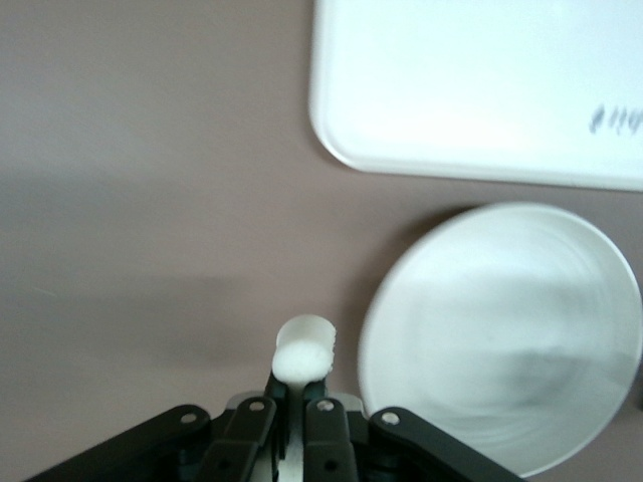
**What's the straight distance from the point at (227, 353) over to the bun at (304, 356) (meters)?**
Approximately 0.144 meters.

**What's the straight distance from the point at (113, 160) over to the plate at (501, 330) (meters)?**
Approximately 0.282 meters.

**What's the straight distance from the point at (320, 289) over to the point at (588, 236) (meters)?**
Approximately 0.181 meters.

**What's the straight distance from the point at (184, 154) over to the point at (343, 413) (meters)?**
Approximately 0.185 meters.

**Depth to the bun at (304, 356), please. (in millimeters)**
Estimated at 133 millimeters.

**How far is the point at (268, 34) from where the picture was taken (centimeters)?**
I'd estimate 22.9 centimeters.

